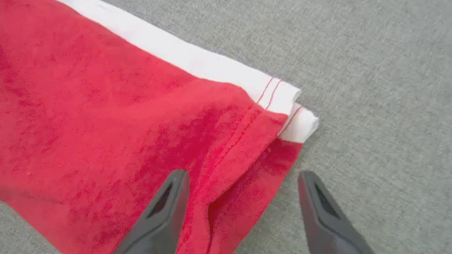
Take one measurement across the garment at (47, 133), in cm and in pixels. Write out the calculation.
Physical size: about 12.7 cm
Endpoints: (14, 209), (105, 3)
Size in the image = sqrt((105 - 14)^2 + (209 - 3)^2) = 225 px
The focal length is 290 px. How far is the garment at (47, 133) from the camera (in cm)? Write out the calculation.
Depth = focal length * physical size / size in the image = 290 * 12.7 / 225 = 16.4 cm
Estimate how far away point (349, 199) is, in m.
0.15
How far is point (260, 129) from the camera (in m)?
0.14
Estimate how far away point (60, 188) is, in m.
0.14
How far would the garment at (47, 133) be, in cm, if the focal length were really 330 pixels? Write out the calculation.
Depth = focal length * physical size / size in the image = 330 * 12.7 / 225 = 18.6 cm
